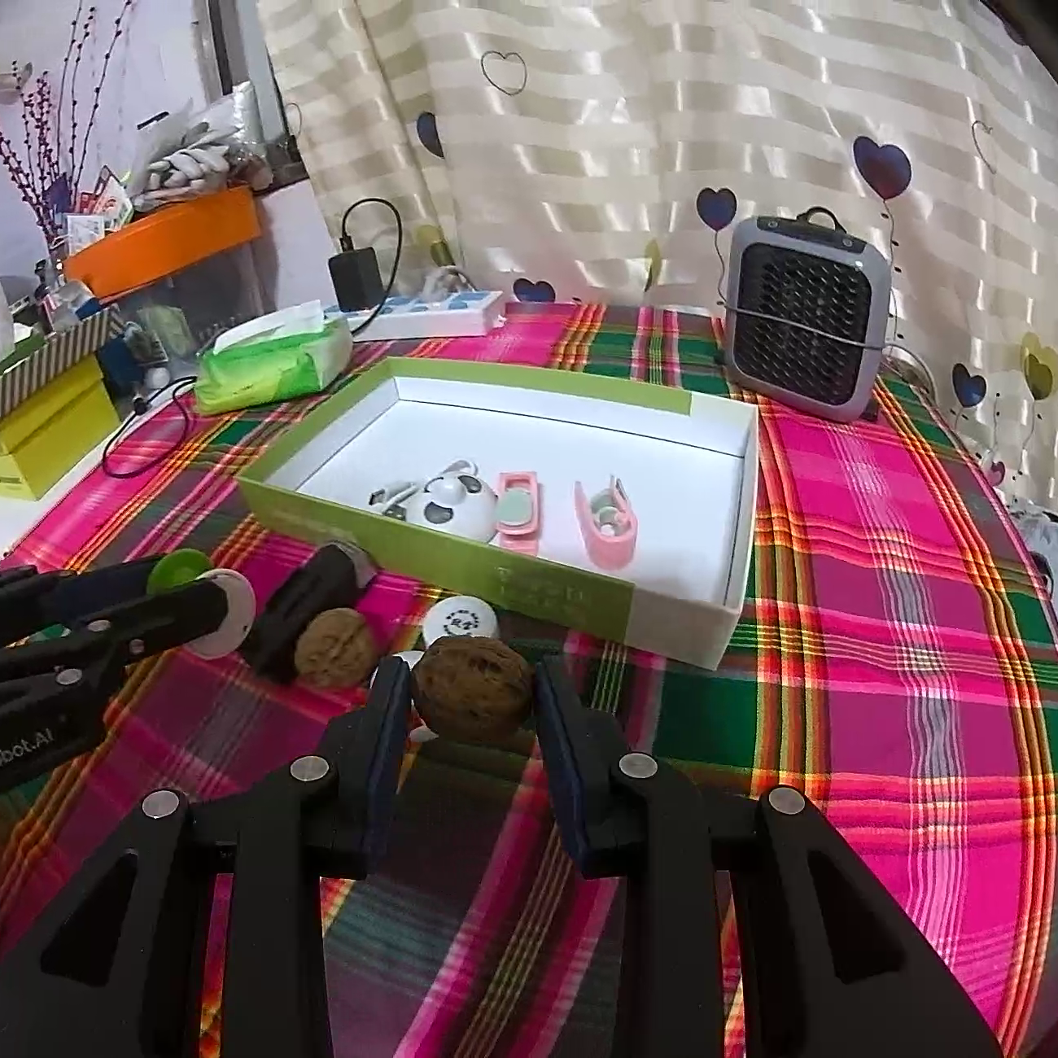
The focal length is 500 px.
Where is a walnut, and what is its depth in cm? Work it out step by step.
Position in the image: (471, 684)
Opposite edges: (472, 636), (472, 741)
Apparent size = 741 − 636 = 105 px
Real size ≈ 2.5 cm
Depth = focal length × real size ÷ apparent size = 500 × 2.5 ÷ 105 = 11.9 cm
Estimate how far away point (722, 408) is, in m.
0.238
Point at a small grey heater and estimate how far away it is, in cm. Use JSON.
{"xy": [806, 288], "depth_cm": 23.5}
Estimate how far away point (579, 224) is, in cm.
41.9
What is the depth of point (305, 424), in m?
0.278
